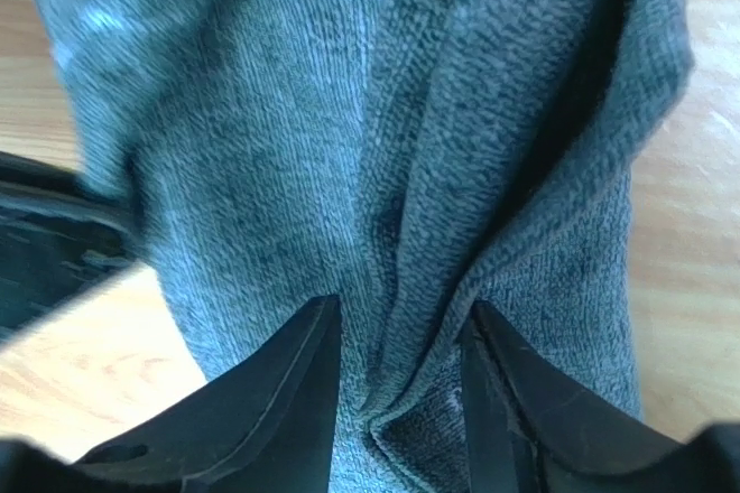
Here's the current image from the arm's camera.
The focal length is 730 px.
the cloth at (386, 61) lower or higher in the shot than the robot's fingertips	Higher.
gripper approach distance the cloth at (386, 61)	0.015 m.
